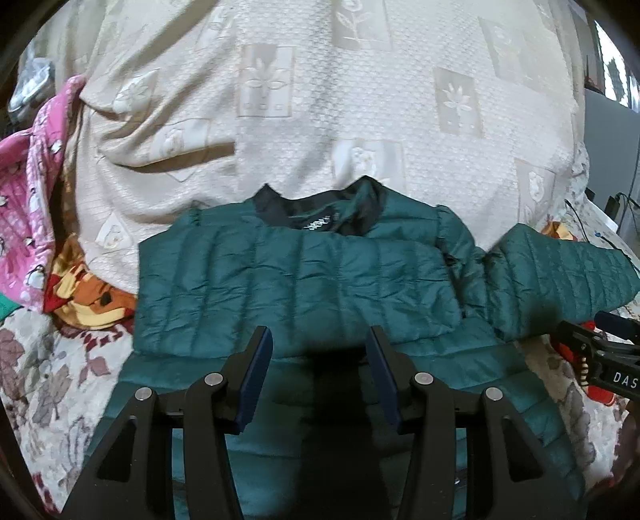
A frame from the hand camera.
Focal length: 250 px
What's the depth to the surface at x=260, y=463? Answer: about 0.130 metres
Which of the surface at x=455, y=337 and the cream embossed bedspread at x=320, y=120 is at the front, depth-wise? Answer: the surface at x=455, y=337
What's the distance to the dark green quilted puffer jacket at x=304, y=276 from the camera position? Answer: about 0.264 metres
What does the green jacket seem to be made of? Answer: Quilted, padded synthetic fabric
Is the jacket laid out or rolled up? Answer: The jacket is laid out mostly flat.
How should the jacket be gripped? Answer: Gently pinch a fabric edge
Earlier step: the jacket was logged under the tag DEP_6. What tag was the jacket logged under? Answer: DEP_6
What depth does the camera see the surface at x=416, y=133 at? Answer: about 0.322 metres
